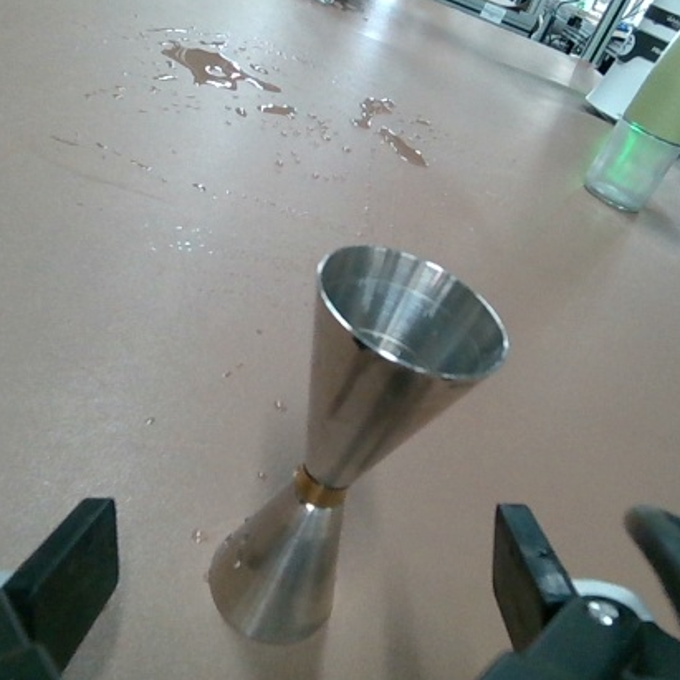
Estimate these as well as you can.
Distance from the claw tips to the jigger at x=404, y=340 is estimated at 5.7 cm.
